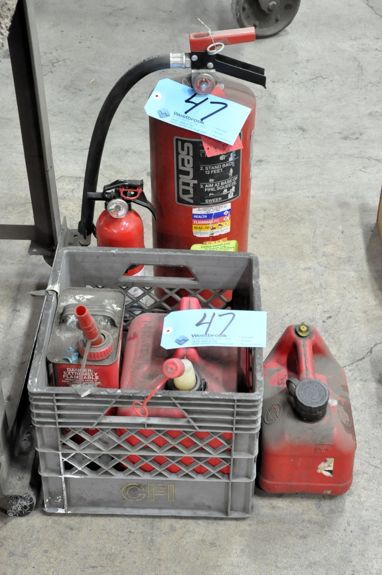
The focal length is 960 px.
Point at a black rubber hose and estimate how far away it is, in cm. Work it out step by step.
Position in the image: (104, 130)
Edge pixels: (81, 242), (154, 56)
Size in pixels = √((154 - 81)² + (242 - 56)²) = 200 px
True size ≈ 33.9 cm
Depth = focal length · true size / size in pixels = 960 · 33.9 / 200 = 162.7 cm
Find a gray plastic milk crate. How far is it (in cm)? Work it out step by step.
Position in the image: (203, 410)
Edge pixels: (141, 514), (157, 249)
Size in pixels = √((157 - 141)² + (514 - 249)²) = 265 px
True size ≈ 39.5 cm
Depth = focal length · true size / size in pixels = 960 · 39.5 / 265 = 143.1 cm
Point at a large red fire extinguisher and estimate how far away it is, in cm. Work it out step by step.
Position in the image: (197, 175)
Edge pixels: (195, 248), (216, 32)
Size in pixels = √((216 - 195)² + (248 - 32)²) = 217 px
True size ≈ 36.2 cm
Depth = focal length · true size / size in pixels = 960 · 36.2 / 217 = 160.1 cm
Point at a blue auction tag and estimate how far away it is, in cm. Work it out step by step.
Position in the image: (196, 111)
Edge pixels: (150, 96), (242, 125)
Size in pixels = √((242 - 150)² + (125 - 96)²) = 96 px
True size ≈ 15.3 cm
Depth = focal length · true size / size in pixels = 960 · 15.3 / 96 = 153.0 cm
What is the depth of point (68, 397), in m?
1.317
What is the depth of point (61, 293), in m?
1.466
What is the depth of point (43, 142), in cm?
169.7
